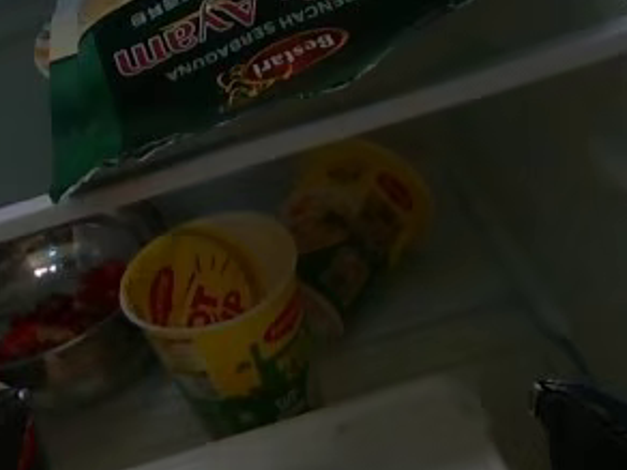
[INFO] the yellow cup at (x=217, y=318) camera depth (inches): 16.7
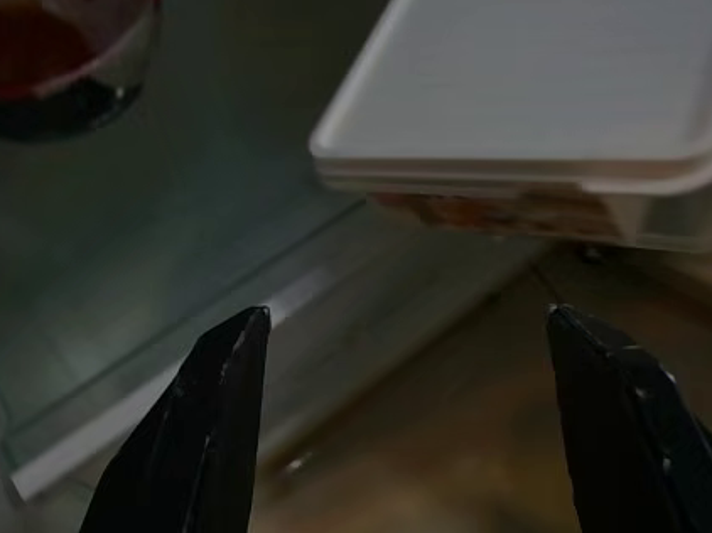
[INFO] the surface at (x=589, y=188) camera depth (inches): 7.9
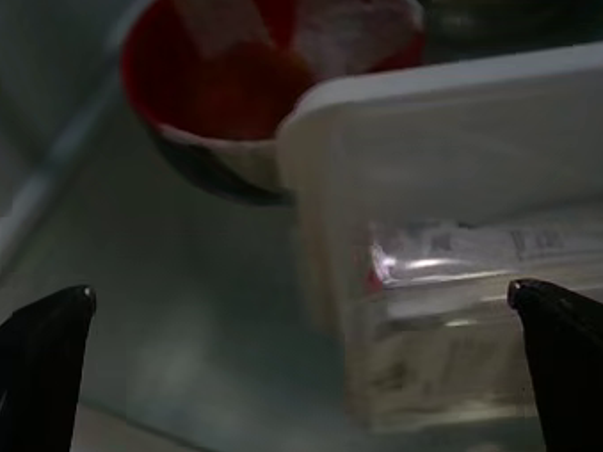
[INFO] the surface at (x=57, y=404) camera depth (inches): 3.6
